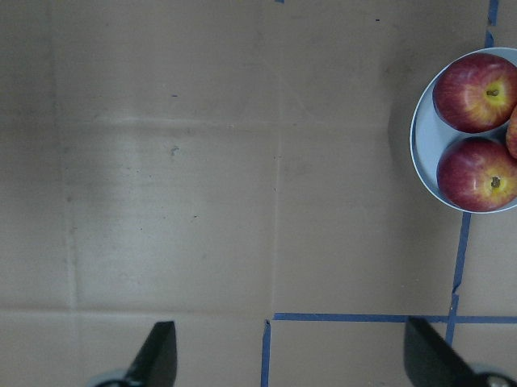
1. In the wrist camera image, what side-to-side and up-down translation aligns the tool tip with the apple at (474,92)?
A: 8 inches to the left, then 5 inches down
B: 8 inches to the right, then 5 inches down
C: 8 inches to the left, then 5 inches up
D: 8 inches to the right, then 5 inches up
D: 8 inches to the right, then 5 inches up
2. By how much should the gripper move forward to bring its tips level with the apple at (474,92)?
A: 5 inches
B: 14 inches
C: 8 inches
C: 8 inches
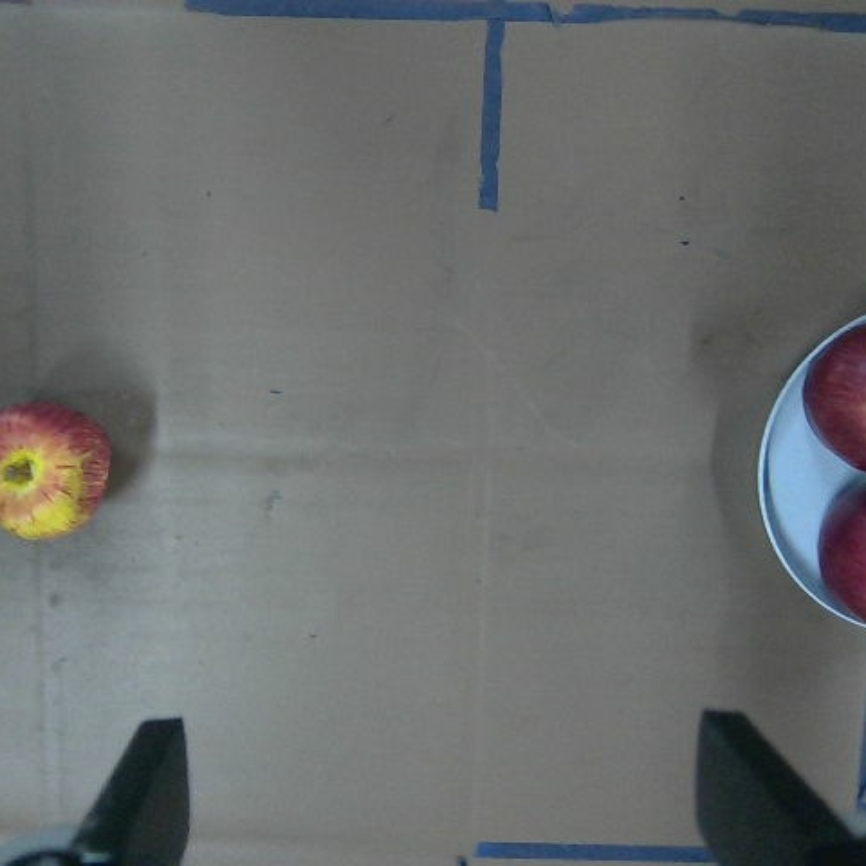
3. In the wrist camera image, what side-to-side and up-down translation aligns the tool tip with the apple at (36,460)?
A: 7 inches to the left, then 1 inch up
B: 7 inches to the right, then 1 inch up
A: 7 inches to the left, then 1 inch up
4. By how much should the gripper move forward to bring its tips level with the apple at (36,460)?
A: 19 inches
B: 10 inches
B: 10 inches
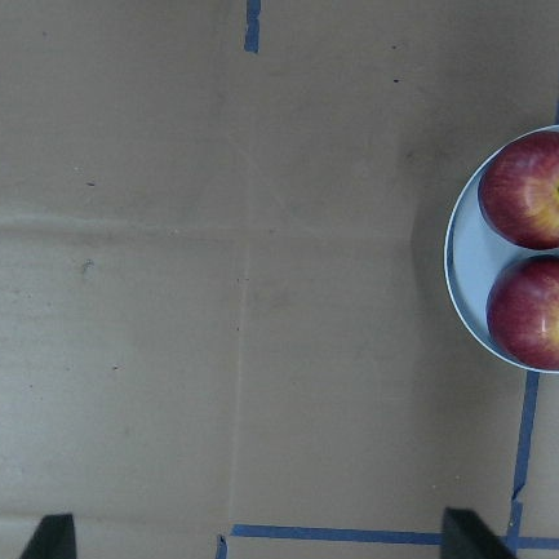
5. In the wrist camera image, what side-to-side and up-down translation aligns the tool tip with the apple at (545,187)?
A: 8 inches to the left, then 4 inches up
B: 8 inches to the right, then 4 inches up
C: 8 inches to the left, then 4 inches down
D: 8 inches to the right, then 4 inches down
B: 8 inches to the right, then 4 inches up
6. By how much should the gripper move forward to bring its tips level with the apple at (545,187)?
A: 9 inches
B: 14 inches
A: 9 inches
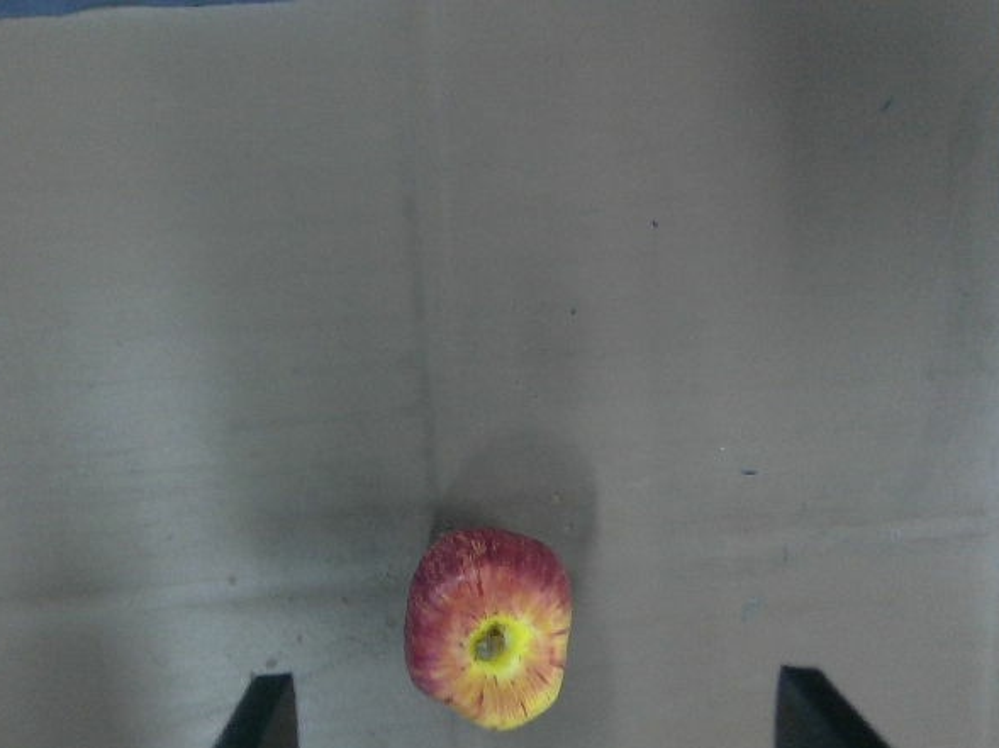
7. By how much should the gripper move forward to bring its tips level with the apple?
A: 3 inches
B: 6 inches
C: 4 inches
C: 4 inches
